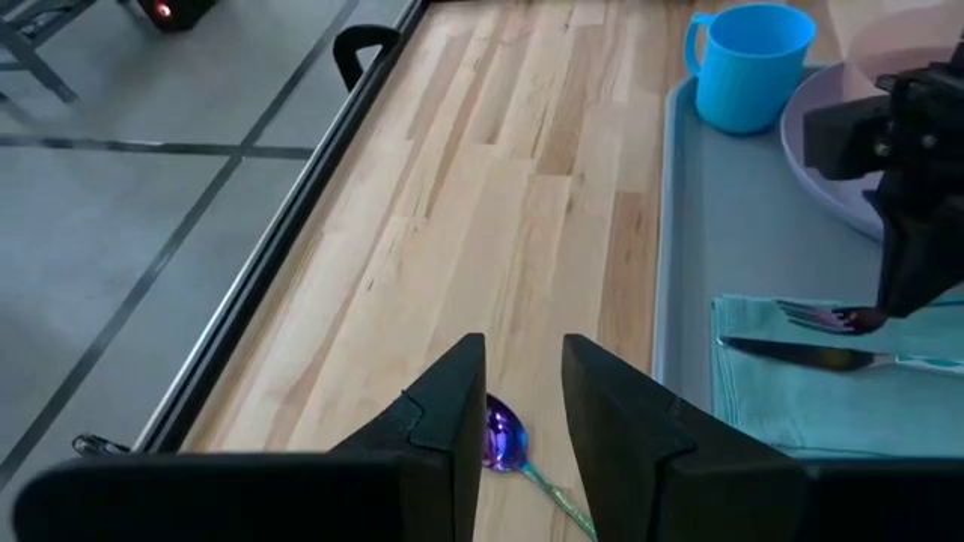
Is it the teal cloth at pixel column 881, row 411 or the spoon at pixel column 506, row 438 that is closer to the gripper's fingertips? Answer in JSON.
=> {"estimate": "spoon"}
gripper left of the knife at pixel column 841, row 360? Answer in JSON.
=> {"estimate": true}
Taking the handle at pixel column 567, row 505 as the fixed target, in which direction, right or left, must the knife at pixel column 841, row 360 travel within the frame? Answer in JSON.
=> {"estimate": "left"}
